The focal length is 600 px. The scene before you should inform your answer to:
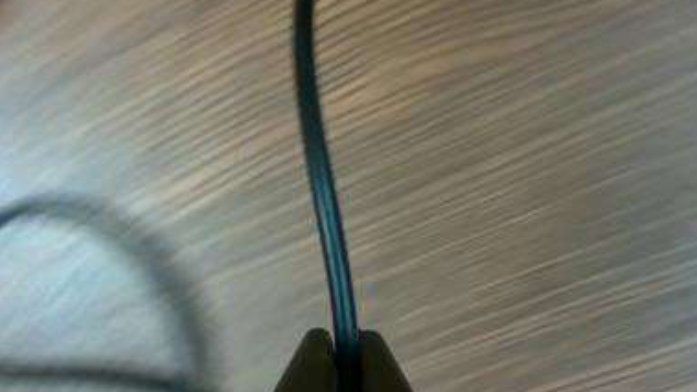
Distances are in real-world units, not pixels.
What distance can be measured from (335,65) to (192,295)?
0.266ft

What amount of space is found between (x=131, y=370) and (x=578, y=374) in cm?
13.3

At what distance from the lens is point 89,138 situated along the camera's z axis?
0.179m

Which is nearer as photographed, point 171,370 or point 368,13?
point 368,13

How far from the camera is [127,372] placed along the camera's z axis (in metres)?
0.188

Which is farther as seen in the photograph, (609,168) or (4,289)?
(4,289)

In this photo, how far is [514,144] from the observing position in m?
0.167

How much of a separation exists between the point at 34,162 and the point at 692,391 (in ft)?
0.668

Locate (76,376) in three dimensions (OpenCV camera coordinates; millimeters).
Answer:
(-85, 56, 190)

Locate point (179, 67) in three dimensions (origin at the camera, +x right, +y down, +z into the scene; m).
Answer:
(-0.050, -0.038, 0.173)

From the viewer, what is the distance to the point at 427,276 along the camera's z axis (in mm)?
175

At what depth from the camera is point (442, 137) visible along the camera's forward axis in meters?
0.169

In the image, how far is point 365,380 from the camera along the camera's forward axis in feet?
0.251

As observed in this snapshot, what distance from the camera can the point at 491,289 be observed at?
174 millimetres

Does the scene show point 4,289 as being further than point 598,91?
Yes

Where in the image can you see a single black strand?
(315,124)

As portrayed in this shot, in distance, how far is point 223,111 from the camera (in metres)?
0.174
